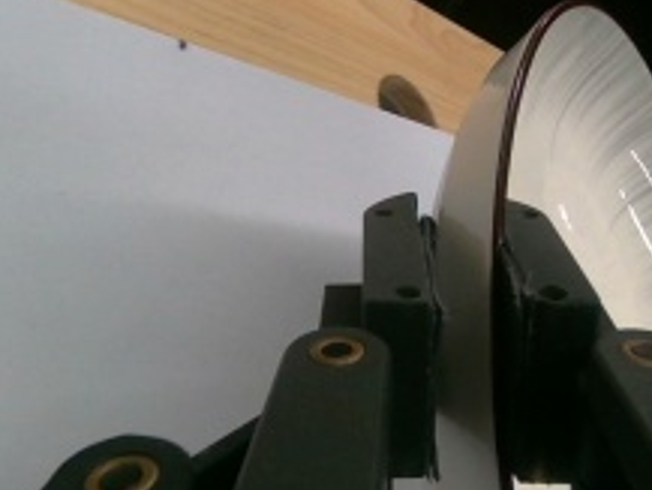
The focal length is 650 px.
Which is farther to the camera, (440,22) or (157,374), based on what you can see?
(440,22)

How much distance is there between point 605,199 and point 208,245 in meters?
0.118

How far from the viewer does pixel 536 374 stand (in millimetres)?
80

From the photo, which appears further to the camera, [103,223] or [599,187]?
[599,187]

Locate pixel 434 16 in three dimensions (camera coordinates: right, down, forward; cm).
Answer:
(6.8, -14.2, 40.0)

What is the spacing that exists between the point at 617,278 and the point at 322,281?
0.091 metres

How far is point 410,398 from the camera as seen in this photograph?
0.276 ft

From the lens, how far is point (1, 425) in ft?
0.448

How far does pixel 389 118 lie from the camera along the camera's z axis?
0.277 meters

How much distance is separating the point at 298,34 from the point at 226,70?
0.265ft

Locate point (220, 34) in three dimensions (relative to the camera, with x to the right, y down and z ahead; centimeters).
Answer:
(-3.9, -7.9, 24.8)

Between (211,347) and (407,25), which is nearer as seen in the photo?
(211,347)

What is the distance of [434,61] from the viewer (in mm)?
369

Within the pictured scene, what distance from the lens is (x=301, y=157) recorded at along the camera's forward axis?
0.225m

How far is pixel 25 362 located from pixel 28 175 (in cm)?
4.3

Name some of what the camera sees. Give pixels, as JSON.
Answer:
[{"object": "plate", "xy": [605, 154]}]

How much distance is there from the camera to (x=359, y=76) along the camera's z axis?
1.000 feet

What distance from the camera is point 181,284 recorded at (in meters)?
0.176
